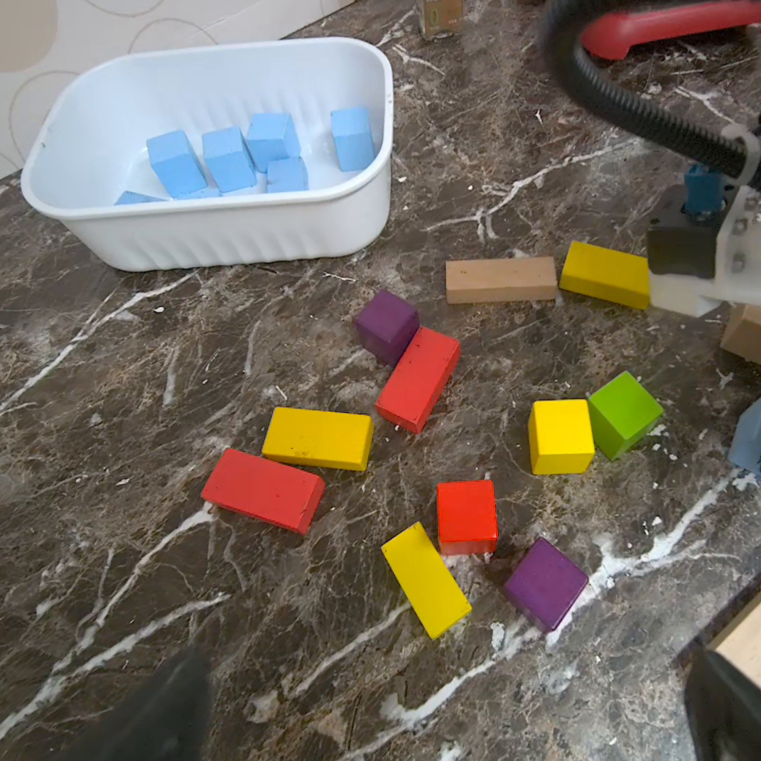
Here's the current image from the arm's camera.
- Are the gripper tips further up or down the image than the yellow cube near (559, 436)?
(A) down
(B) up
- A
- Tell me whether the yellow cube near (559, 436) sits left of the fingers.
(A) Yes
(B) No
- B
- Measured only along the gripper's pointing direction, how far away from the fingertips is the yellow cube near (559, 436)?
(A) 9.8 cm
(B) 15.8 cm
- B
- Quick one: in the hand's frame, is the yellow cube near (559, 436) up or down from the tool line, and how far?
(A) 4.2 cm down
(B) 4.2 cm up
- A
